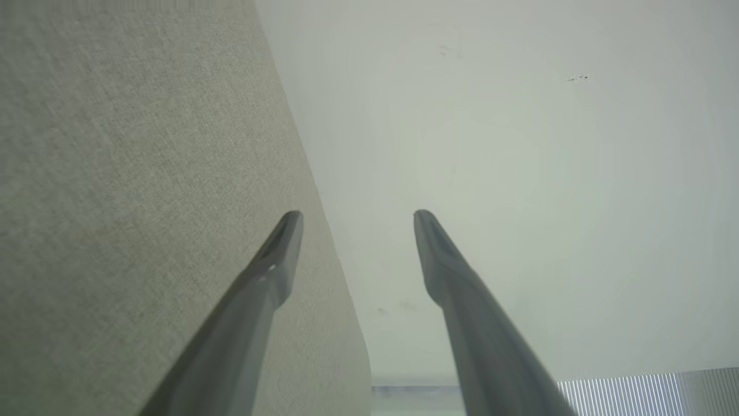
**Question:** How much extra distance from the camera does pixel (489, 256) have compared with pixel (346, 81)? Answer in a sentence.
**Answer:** Depth difference is 23.1 centimetres.

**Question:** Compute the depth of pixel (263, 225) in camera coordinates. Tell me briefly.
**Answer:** Depth: 26.6 centimetres.

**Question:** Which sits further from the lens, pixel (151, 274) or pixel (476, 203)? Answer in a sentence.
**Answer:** It's pixel (476, 203).

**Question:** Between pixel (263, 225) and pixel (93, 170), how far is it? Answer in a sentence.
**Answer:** It's about 14.7 centimetres.

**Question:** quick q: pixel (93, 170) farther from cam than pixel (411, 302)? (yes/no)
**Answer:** No

